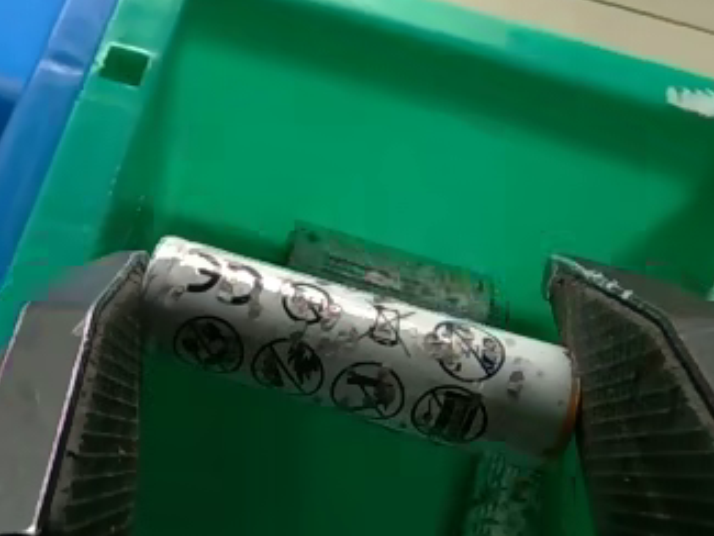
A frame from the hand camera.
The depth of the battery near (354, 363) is 9.7 cm.
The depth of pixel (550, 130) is 16.2 cm.
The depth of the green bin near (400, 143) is 16.6 cm.
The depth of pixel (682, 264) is 17.2 cm.
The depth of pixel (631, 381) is 8.4 cm.
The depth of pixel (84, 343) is 7.0 cm.
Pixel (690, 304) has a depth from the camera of 8.5 cm.
